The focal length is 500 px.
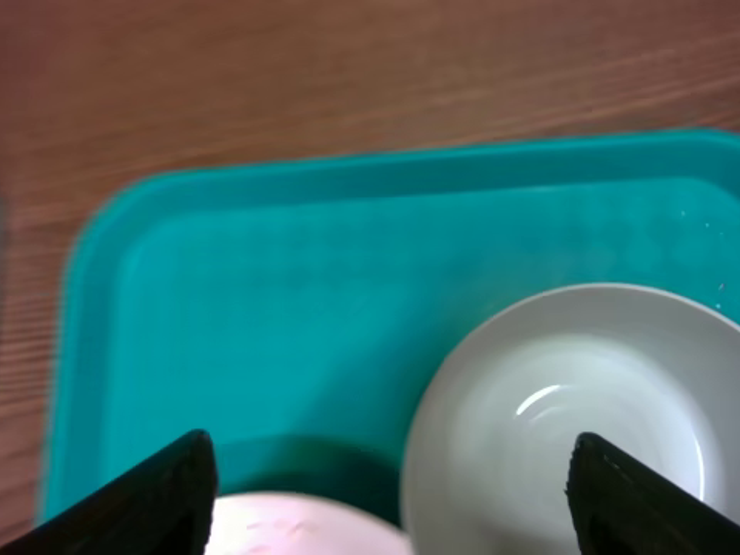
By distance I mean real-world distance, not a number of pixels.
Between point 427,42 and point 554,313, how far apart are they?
0.147 metres

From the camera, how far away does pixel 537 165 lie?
0.672 feet

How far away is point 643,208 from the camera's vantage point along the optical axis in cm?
20.1

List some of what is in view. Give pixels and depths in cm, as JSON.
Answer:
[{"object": "white bowl", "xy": [626, 417], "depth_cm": 18.1}]

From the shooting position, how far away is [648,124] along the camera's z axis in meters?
0.211

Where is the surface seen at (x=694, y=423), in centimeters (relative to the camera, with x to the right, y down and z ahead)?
(11.6, 5.2, 17.3)

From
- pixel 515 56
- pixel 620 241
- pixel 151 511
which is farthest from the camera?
pixel 515 56

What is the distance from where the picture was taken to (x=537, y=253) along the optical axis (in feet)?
0.672

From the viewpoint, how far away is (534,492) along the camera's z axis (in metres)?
0.183

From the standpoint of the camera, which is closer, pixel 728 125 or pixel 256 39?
pixel 728 125

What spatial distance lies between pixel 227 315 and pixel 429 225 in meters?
0.096

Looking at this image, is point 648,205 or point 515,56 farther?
point 515,56

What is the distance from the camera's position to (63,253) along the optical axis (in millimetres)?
246

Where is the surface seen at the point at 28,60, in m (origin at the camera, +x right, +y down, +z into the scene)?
(-0.184, -0.117, 0.275)

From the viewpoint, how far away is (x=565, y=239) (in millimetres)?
204

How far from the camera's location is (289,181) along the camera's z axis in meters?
0.220

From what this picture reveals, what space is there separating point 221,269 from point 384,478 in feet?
0.375

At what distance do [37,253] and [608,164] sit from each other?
0.266 m
